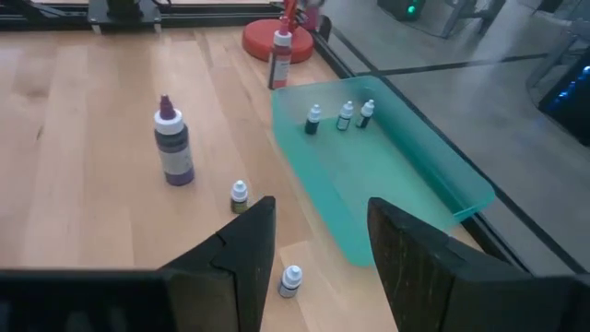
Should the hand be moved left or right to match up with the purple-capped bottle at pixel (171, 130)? left
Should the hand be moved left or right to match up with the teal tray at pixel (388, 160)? right
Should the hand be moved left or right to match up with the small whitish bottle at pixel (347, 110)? right
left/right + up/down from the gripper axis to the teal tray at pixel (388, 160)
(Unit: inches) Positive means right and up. [5.1, -3.8]
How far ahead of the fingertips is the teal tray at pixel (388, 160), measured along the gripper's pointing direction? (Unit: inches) 12.9
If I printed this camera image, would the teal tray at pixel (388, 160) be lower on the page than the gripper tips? no
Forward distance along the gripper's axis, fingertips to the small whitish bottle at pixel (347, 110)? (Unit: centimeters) 35.6
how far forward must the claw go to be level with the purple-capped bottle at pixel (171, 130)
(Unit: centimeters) 20.2
